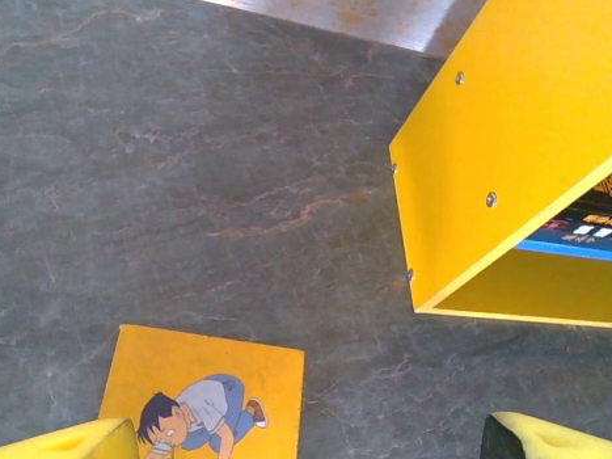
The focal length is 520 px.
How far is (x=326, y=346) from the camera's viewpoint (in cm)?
44.0

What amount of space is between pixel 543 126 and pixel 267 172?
25.9 cm

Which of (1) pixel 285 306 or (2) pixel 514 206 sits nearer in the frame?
(2) pixel 514 206

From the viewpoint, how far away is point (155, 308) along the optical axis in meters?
0.412

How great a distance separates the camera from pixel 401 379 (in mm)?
446

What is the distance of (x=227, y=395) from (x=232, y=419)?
0.70 inches

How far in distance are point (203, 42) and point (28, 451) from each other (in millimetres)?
563

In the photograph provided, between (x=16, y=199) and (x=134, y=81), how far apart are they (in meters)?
0.173

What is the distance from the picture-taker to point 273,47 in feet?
2.002

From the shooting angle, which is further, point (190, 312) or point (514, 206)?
point (190, 312)

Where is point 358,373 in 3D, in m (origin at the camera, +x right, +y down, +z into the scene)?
(0.045, 0.123, 0.437)

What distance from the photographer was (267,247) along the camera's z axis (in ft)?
1.551

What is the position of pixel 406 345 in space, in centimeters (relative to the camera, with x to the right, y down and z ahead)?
(9.1, 10.5, 46.5)

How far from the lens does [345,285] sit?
1.565 feet

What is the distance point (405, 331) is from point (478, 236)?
0.393ft

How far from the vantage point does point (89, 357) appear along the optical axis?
1.242 feet

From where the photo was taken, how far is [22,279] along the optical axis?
392mm

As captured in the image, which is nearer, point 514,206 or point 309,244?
point 514,206

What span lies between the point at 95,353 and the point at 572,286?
18.62 inches

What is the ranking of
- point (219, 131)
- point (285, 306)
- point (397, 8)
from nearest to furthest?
point (285, 306) → point (219, 131) → point (397, 8)

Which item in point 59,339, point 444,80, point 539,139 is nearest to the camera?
point 539,139

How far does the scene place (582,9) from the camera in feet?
1.075

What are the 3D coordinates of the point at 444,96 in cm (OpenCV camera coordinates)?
(12.8, -12.2, 47.9)
